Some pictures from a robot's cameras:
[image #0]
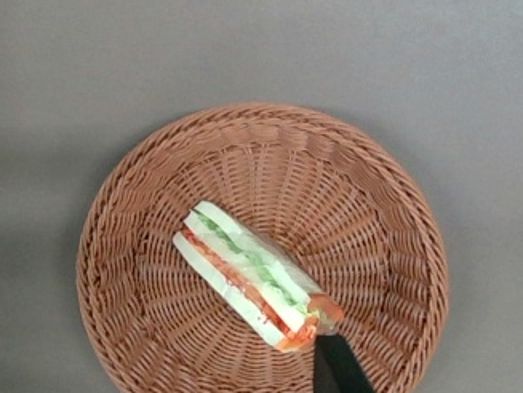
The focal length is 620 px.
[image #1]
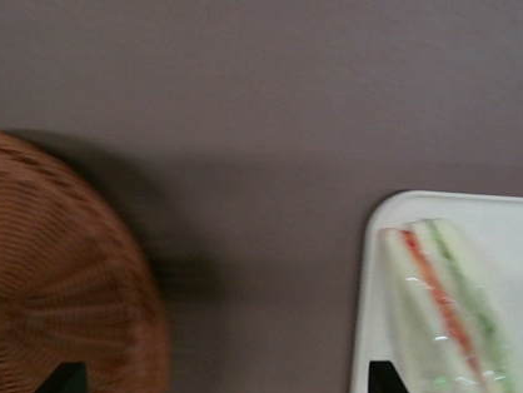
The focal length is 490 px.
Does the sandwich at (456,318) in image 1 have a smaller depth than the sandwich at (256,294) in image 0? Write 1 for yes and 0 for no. 1
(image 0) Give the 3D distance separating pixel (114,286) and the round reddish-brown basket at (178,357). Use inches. 3.6 inches
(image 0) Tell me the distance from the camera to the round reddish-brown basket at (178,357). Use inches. 22.2 inches
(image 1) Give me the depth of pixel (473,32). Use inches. 12.5 inches
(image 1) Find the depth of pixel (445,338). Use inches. 14.1 inches
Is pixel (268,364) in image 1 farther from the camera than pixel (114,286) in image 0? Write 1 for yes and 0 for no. 0
